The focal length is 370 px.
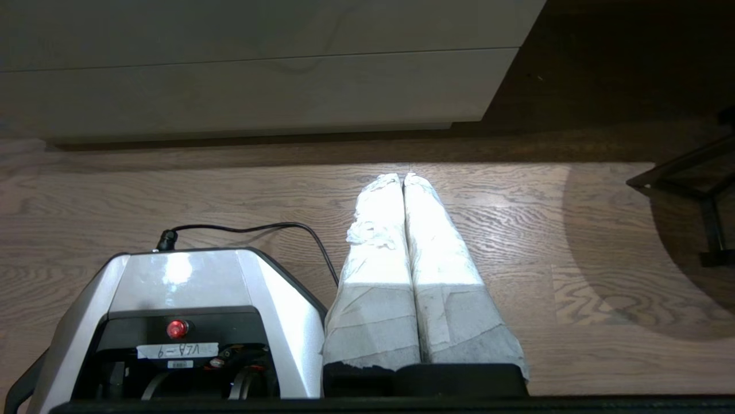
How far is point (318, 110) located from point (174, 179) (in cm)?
43.9

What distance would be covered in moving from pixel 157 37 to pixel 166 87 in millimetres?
145

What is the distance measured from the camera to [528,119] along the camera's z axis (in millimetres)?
884

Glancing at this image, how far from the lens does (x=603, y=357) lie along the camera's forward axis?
2.516 feet

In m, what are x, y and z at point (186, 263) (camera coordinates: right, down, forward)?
(-0.300, 0.088, 0.600)

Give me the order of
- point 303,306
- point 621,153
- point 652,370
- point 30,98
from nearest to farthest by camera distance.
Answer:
point 303,306 → point 30,98 → point 652,370 → point 621,153

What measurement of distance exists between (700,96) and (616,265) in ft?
1.559

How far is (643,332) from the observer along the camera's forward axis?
77.8cm

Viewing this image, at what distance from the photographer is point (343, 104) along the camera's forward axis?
0.711m

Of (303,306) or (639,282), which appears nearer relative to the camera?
(303,306)

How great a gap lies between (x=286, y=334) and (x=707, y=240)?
922 millimetres

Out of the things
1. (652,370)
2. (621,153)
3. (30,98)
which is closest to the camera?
(30,98)

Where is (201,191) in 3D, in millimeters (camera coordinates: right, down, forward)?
(-408, -42, 893)

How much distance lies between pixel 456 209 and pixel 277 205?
0.418 metres

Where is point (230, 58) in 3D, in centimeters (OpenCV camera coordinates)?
(-21.0, -22.8, 55.3)

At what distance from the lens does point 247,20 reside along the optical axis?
0.472 metres

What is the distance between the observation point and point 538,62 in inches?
36.10

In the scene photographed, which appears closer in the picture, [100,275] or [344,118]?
[100,275]

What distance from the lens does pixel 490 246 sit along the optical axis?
2.700ft

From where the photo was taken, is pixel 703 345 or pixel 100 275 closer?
pixel 100 275

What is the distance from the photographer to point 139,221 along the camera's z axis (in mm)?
885

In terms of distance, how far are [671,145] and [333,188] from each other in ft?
2.624

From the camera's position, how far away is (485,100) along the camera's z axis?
2.298 ft
